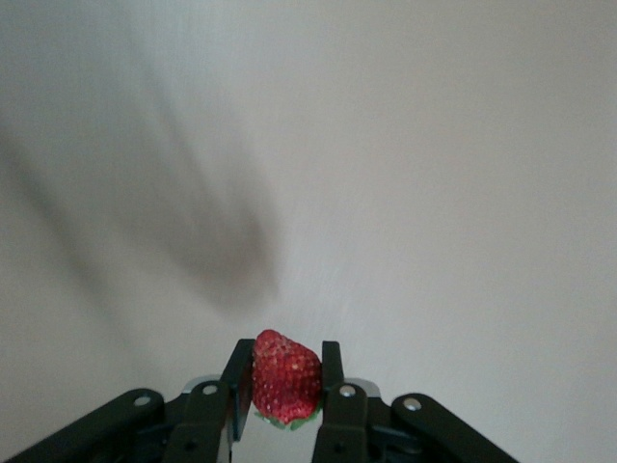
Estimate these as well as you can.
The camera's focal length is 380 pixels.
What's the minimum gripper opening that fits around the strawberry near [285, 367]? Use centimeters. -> 2.5 centimeters.
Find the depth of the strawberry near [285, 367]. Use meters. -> 0.129 meters.
